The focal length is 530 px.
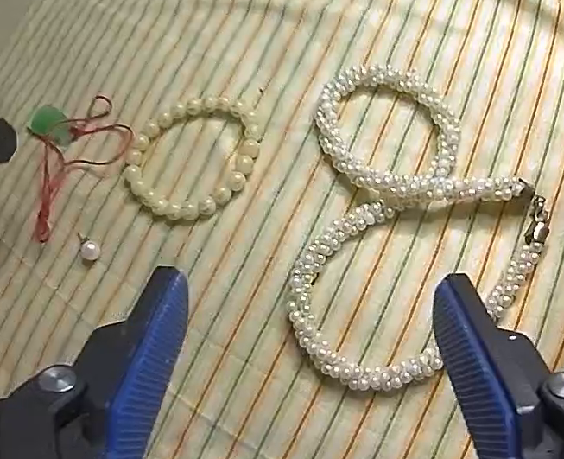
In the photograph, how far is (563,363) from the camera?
0.523 feet

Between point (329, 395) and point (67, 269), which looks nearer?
point (329, 395)

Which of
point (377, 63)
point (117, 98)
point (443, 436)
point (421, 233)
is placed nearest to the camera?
point (443, 436)

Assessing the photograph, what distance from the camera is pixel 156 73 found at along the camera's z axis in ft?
0.791

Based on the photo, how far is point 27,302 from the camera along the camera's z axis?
0.220 meters

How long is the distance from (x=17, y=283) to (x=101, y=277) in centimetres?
4.7

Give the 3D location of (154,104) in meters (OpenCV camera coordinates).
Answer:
(-0.060, -0.057, 0.236)

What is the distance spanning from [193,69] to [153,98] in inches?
0.90

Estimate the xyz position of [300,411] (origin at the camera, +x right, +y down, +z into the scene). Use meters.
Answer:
(0.006, 0.064, 0.180)

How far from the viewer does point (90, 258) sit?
21.8cm

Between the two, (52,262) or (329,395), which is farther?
(52,262)

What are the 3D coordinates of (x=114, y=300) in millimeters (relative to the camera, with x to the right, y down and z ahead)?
(-68, 31, 211)

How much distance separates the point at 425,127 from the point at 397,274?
60mm

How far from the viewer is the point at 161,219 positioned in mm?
217

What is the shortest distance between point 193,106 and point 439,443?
168 millimetres

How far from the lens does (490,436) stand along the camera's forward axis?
3.13 inches

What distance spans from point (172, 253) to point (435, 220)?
103 mm

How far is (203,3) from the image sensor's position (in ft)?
0.808

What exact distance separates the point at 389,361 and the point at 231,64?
0.479 ft

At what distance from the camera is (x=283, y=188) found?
0.680 ft

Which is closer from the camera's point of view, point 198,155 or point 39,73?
point 198,155

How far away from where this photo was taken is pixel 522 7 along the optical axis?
0.201m

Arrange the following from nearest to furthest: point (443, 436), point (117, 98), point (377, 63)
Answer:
point (443, 436), point (377, 63), point (117, 98)
